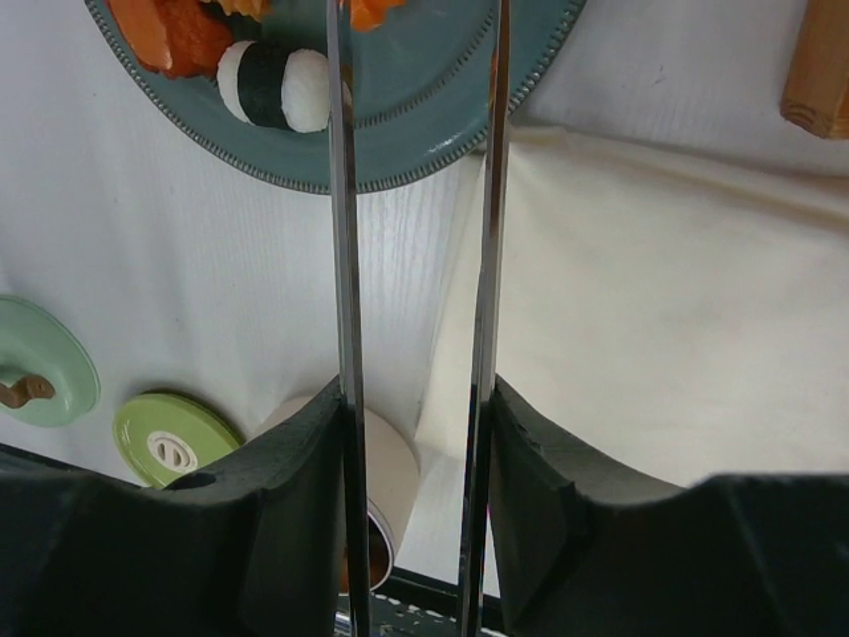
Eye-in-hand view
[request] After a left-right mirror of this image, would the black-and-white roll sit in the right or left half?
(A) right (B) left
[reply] A
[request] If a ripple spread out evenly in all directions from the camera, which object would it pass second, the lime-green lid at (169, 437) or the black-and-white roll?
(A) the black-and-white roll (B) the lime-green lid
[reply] B
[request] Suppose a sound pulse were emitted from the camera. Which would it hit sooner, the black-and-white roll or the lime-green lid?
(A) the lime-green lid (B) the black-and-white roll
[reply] B
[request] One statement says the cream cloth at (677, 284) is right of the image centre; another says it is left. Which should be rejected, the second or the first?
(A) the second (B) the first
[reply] A
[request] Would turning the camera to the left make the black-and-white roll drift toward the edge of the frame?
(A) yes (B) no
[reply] B
